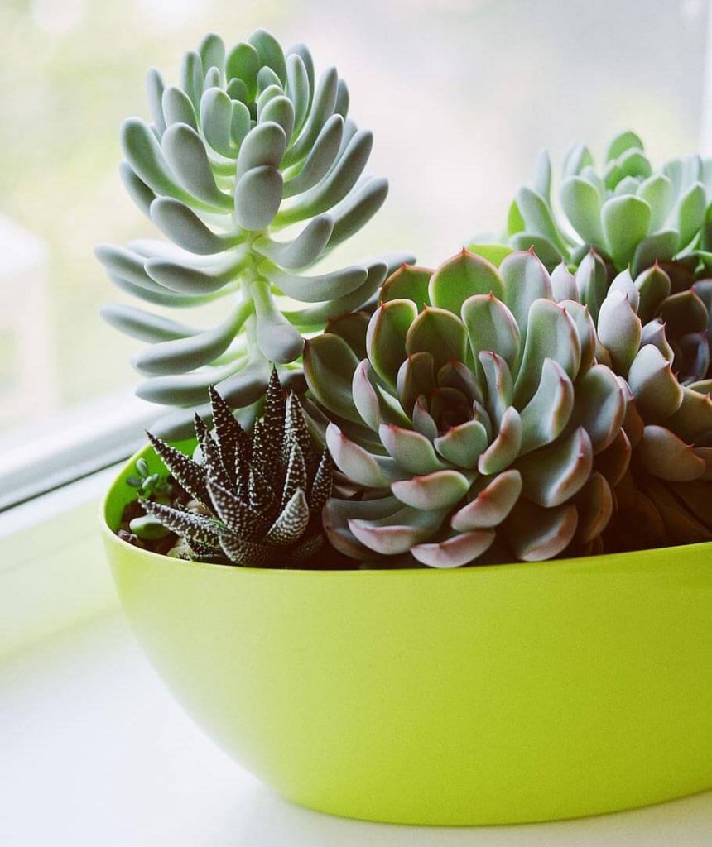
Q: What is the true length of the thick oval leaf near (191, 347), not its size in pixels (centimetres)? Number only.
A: 3.9
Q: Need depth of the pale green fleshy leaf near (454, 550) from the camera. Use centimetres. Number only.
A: 43.8
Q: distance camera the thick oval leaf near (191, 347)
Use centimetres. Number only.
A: 49.4
